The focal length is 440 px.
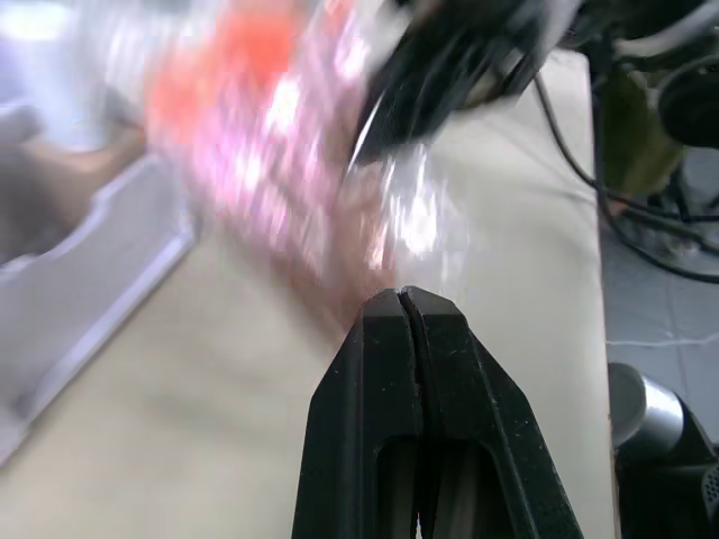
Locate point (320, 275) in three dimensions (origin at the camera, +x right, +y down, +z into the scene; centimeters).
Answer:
(-0.9, 0.2, 11.1)

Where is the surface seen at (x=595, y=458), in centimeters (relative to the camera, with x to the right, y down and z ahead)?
(11.5, 9.2, 21.1)

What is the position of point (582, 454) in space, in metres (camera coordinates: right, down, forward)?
(0.108, 0.090, 0.211)

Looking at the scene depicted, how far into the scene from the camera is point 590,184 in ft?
1.187

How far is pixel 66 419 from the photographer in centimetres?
18.0

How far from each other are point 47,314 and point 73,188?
53 mm

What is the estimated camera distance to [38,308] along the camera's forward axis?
0.161 meters

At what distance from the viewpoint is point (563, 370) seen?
0.240 metres

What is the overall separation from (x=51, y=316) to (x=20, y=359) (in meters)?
0.018

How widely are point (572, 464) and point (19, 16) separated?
0.930ft

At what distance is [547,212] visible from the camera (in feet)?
1.088

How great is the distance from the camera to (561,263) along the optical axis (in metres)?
0.299

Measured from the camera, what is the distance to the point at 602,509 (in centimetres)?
19.6

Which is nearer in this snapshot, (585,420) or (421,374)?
(421,374)

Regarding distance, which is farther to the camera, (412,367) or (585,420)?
(585,420)

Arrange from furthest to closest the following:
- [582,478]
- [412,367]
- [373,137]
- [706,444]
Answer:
[706,444], [582,478], [373,137], [412,367]

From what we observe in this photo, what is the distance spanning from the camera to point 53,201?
0.601ft

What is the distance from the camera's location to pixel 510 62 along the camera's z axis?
0.145 metres

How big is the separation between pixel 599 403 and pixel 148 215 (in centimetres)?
24.5

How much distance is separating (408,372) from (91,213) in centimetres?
15.9

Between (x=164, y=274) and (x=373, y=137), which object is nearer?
(x=373, y=137)

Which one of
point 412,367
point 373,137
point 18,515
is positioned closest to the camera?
point 412,367
